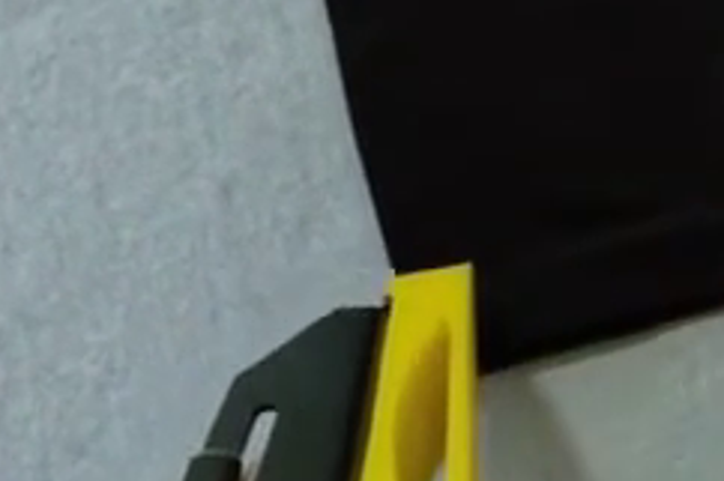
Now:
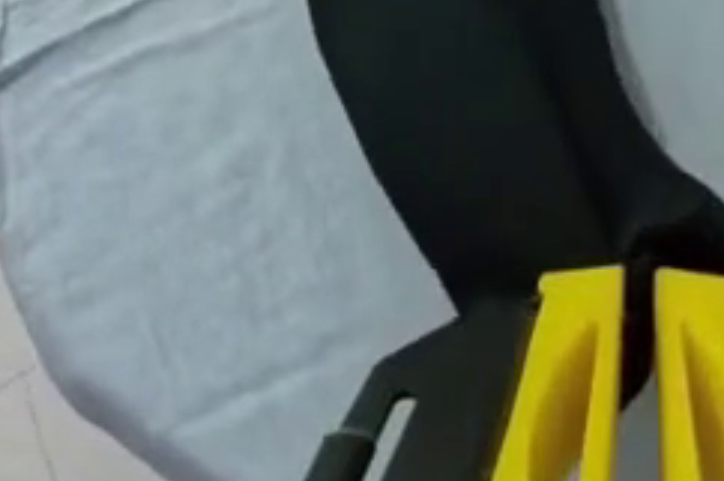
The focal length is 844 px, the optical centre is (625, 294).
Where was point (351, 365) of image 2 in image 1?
out of view
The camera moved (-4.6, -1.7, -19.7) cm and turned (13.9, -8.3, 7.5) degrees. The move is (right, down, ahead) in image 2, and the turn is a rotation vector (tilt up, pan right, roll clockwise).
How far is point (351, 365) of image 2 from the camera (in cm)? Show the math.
In image 1: out of view, so can't triangulate
Depth ≈ 43.7 cm
